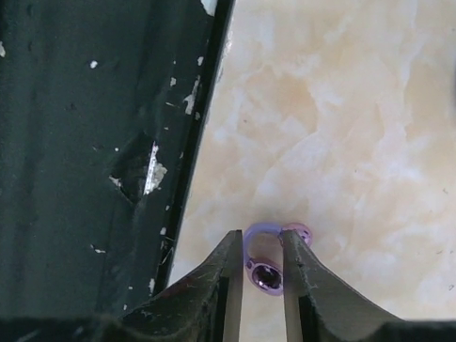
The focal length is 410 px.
<question>Looking at this frame, how far are the fingertips from the purple earbud located at [263, 272]? [cm] Digits only.</question>
<answer>1.8</answer>
